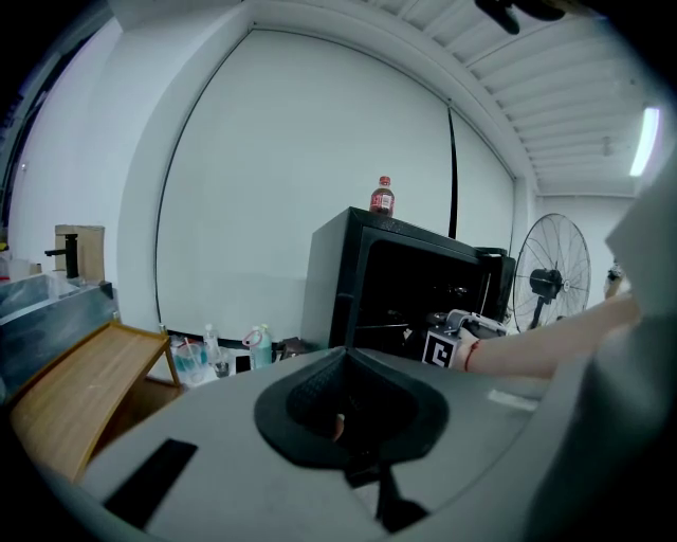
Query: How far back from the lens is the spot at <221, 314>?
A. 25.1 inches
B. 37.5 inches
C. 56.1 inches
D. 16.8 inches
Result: A. 25.1 inches
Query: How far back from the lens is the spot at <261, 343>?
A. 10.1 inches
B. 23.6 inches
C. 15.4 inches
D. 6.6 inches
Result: B. 23.6 inches
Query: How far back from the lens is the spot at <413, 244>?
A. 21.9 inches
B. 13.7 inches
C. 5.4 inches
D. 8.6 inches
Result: D. 8.6 inches
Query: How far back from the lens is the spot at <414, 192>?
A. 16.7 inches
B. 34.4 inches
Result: B. 34.4 inches
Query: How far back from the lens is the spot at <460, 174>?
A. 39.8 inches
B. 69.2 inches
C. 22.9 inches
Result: A. 39.8 inches
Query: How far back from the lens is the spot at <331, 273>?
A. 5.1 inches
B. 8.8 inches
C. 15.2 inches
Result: B. 8.8 inches
